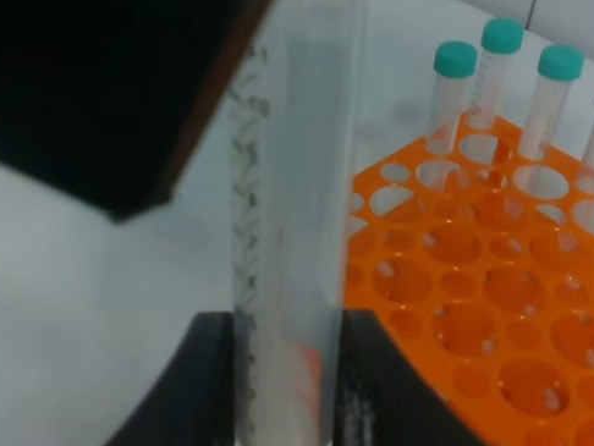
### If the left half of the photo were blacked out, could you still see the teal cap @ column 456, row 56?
yes

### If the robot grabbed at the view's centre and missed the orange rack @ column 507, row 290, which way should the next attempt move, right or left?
right

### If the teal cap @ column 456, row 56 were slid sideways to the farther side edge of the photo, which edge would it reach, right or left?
left

